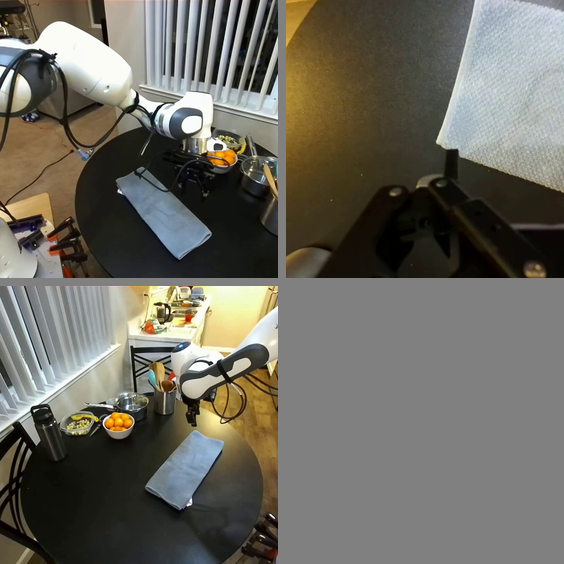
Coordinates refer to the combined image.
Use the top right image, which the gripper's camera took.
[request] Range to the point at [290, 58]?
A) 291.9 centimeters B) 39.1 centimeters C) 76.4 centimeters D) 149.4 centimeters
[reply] B
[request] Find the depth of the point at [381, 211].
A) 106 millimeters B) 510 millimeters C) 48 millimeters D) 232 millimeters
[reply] A
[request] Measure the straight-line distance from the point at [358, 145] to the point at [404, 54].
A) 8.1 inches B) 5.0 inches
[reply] B
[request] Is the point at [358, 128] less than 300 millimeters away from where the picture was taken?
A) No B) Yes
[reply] A
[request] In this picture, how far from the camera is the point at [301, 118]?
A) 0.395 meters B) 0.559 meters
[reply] A
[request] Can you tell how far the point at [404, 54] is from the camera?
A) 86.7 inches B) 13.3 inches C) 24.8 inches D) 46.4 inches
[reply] B
